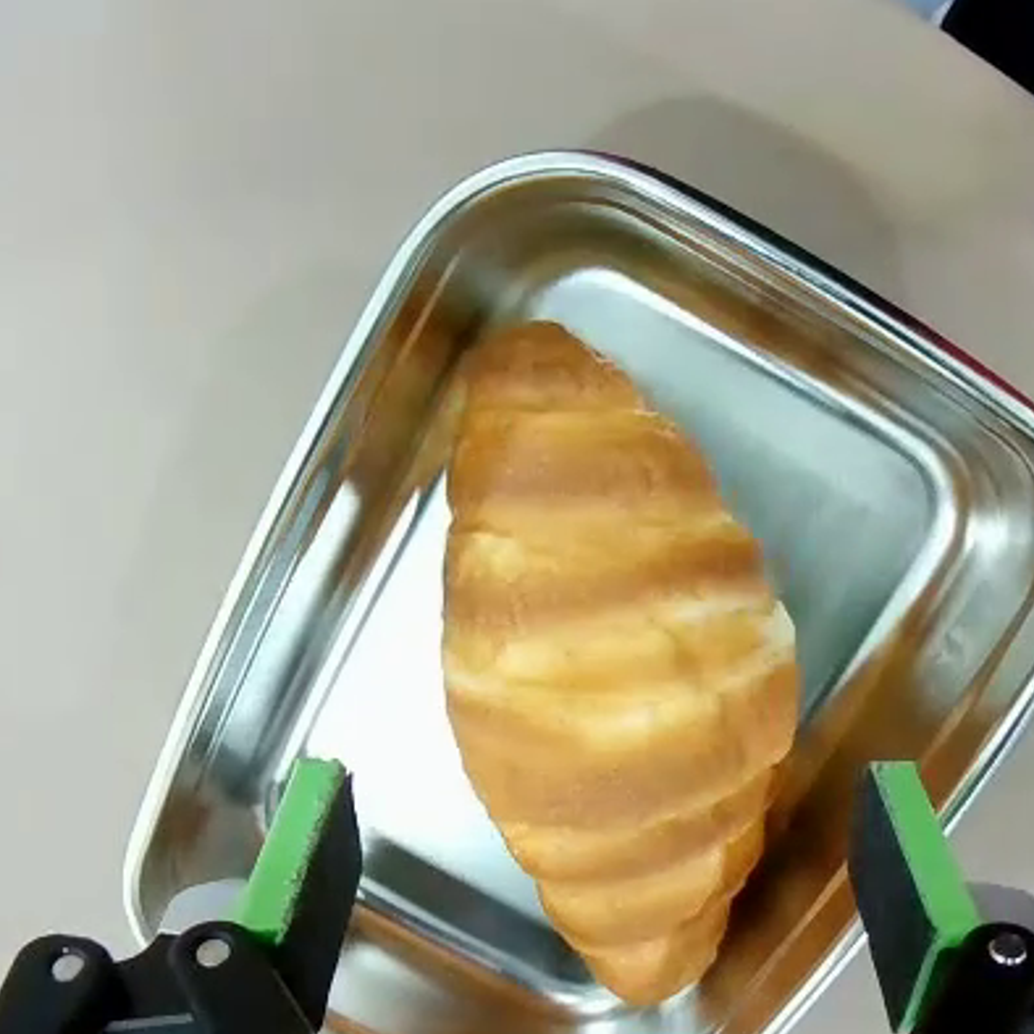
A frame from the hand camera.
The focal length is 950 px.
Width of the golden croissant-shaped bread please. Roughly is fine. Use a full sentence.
From the image, the width of the golden croissant-shaped bread is estimated at 6 cm.
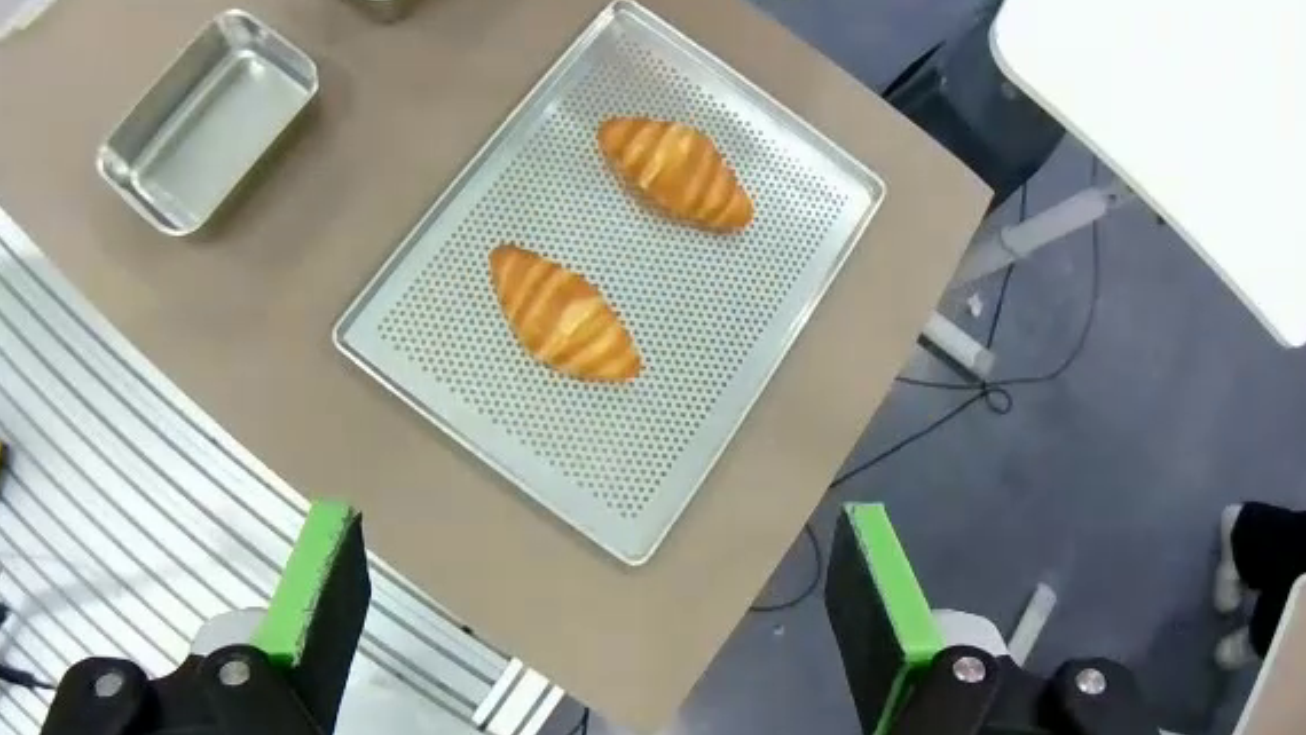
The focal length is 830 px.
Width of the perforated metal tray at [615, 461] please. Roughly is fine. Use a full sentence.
From the image, the width of the perforated metal tray at [615, 461] is estimated at 31 cm.
